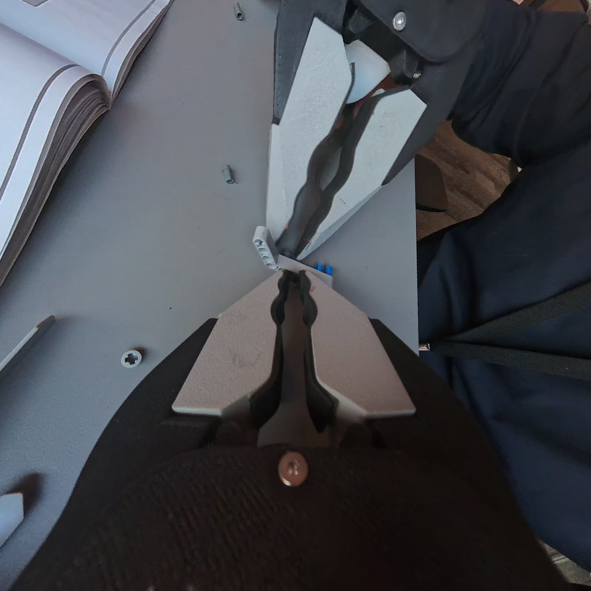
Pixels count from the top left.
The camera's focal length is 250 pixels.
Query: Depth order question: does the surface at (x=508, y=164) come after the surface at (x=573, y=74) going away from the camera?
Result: Yes
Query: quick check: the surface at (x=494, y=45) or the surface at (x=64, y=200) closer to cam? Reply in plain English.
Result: It looks like the surface at (x=64, y=200) is nearer.
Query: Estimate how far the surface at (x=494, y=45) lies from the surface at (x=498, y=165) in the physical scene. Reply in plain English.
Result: I get 267 centimetres.
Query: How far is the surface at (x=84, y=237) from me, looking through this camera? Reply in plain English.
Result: The depth is 11 centimetres.
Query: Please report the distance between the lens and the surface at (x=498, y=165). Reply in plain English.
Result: 219 centimetres.
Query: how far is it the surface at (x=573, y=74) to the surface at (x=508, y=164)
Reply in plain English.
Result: roughly 278 centimetres
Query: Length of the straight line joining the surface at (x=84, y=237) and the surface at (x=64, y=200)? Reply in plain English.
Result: 2 centimetres
